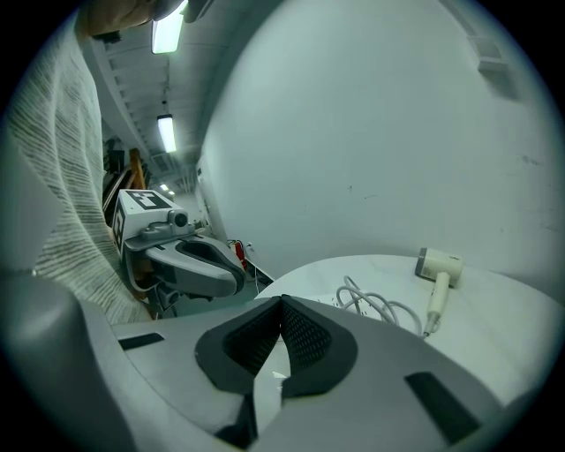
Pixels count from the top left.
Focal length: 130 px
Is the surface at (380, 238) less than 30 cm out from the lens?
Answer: No
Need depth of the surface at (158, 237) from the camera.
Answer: 12 cm
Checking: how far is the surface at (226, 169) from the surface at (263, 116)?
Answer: 89 cm
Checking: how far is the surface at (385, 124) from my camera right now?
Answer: 28 cm
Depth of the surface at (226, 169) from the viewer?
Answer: 139 cm
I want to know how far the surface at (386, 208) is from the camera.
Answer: 37 cm
